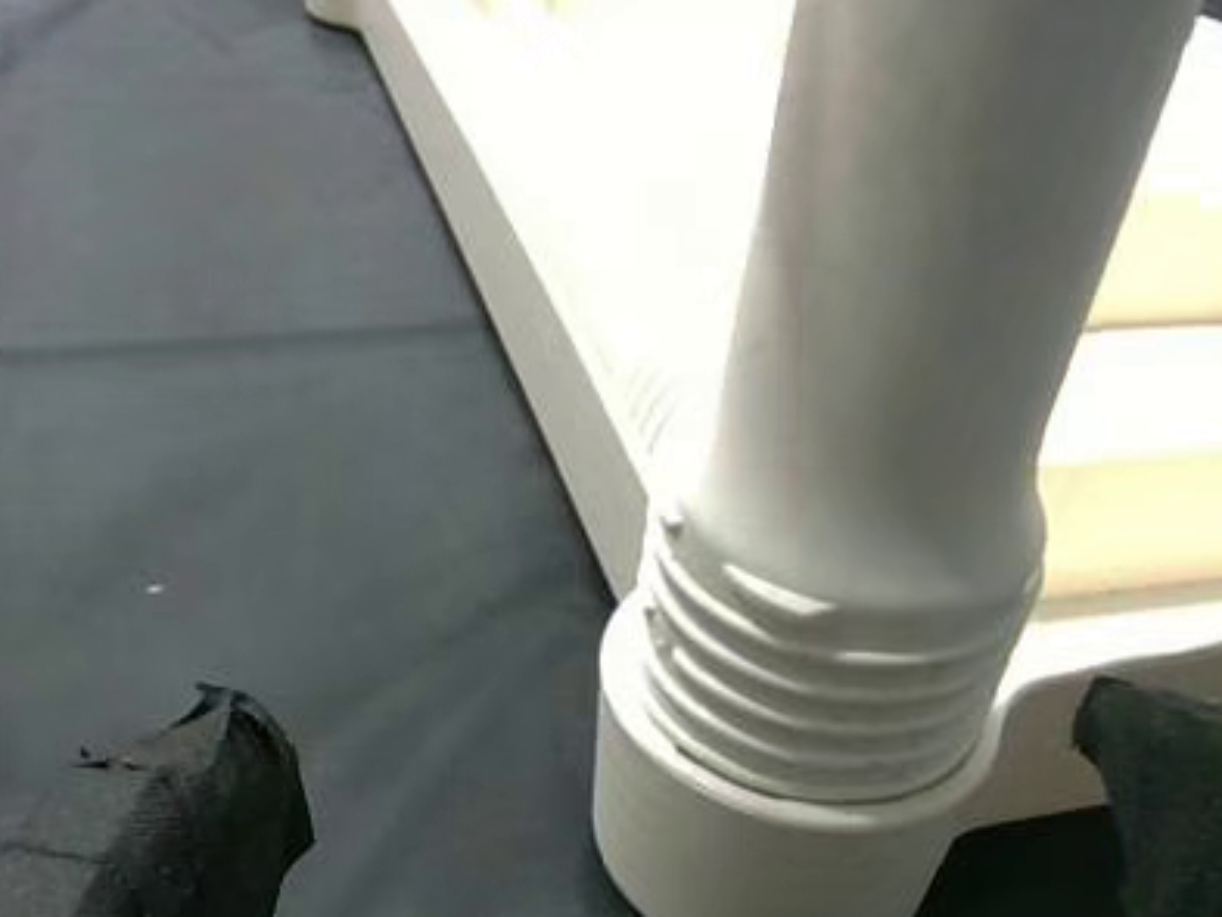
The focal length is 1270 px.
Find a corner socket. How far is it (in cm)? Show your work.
Pixel: (778, 847)
Edges: (596, 766), (942, 856)
Apparent size = sqrt((942 - 596)^2 + (856 - 766)^2) = 358 px
True size: about 4.7 cm
Distance from the camera = focal length * true size / apparent size = 1270 * 4.7 / 358 = 16.7 cm
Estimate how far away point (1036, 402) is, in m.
0.124
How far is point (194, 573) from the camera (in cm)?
23.4
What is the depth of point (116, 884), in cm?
7.2
